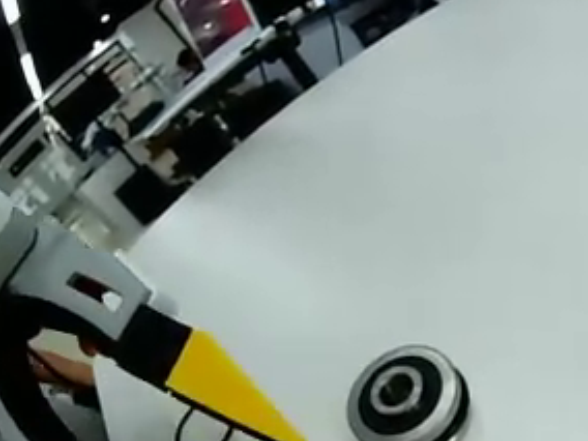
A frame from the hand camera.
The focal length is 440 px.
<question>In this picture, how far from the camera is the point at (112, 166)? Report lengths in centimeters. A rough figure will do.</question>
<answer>365 cm.</answer>
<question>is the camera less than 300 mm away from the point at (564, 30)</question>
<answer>No.</answer>
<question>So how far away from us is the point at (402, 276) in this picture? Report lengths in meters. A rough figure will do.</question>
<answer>0.21 m.</answer>
